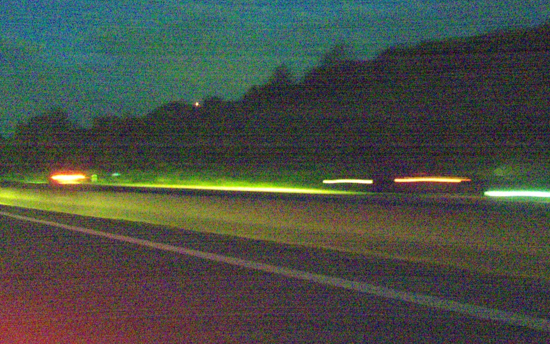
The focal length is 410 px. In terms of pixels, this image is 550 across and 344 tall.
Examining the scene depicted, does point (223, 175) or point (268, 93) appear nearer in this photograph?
point (223, 175)

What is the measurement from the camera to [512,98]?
32.2 m

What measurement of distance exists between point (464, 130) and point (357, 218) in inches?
951

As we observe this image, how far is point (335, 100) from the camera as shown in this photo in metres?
47.8

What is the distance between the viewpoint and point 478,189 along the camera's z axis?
54.5 feet

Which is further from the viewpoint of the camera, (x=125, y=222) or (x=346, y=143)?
(x=346, y=143)

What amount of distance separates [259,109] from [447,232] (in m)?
52.8

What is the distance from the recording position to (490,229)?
5.67m

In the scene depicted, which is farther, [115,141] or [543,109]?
[115,141]

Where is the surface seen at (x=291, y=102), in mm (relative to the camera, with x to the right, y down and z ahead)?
(2293, -9154, 54756)

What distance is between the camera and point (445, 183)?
17132 millimetres

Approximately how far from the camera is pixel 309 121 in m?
46.2

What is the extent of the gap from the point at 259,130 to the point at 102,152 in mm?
40470

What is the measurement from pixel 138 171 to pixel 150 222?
48.8 meters

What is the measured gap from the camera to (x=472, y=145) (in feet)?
89.0

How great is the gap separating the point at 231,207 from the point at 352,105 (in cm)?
3717

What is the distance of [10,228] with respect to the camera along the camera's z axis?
11461mm

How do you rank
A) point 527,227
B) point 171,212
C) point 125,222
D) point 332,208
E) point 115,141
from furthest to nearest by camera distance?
point 115,141
point 125,222
point 171,212
point 332,208
point 527,227

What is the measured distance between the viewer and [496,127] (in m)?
27.4

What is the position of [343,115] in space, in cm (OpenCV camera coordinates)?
(690, -554, 4111)

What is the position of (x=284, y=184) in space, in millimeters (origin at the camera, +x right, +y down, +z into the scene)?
(803, 1020, 35463)

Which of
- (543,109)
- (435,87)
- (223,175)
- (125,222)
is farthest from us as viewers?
(223,175)

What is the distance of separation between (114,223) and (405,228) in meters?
8.68
